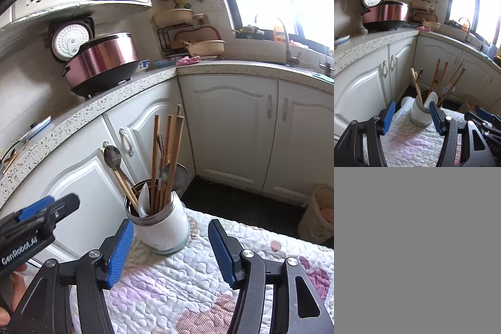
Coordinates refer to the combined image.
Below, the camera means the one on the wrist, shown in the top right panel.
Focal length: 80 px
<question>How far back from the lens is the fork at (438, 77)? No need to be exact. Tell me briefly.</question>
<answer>Somewhere near 10 in.</answer>
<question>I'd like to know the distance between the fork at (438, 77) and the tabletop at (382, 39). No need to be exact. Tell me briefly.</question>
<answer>About 10 in, straight-line.</answer>
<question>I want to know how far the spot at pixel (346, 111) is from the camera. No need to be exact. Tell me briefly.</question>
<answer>Roughly 8 in from the viewpoint.</answer>
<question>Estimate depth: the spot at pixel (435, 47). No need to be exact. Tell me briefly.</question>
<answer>Roughly 27 in.</answer>
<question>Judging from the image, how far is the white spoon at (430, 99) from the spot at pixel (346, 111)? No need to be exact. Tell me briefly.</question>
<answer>12 in</answer>
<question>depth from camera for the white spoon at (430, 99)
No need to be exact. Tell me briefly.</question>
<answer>Estimated at 9 in.</answer>
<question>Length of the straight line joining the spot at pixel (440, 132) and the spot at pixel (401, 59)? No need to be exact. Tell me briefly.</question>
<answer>Close to 21 in.</answer>
